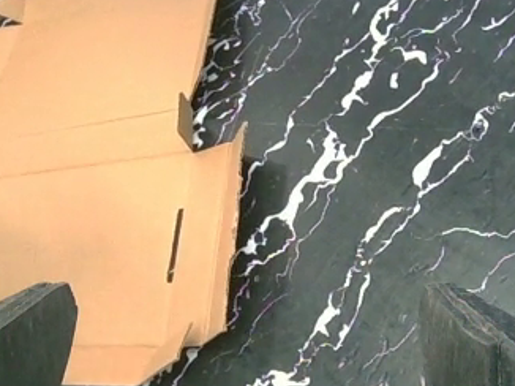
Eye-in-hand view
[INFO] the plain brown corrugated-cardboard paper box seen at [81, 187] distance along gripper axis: 22 centimeters.
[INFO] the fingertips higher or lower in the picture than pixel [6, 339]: Higher.
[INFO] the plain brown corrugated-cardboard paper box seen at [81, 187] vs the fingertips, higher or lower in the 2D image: Higher.
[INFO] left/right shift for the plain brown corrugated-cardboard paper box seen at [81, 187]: Left by 12 centimeters.
